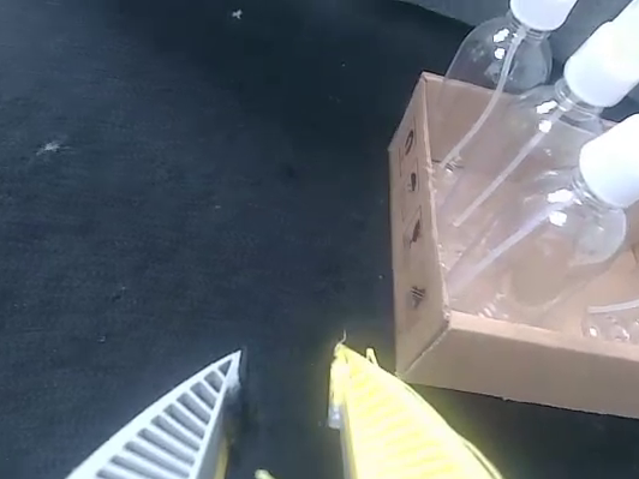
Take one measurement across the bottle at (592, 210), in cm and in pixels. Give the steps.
Physical size ≈ 3.5 cm
Opposite edges: (560, 172), (622, 247)
Size in the image = √((622 - 560)² + (247 - 172)²) = 97 px
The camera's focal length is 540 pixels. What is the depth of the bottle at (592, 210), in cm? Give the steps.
Depth = focal length · physical size / size in the image = 540 · 3.5 / 97 = 19.5 cm
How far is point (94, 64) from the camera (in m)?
0.303
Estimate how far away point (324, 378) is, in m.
0.227
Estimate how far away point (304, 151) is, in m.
0.305
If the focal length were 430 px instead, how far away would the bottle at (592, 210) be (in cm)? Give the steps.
Depth = focal length · physical size / size in the image = 430 · 3.5 / 97 = 15.5 cm
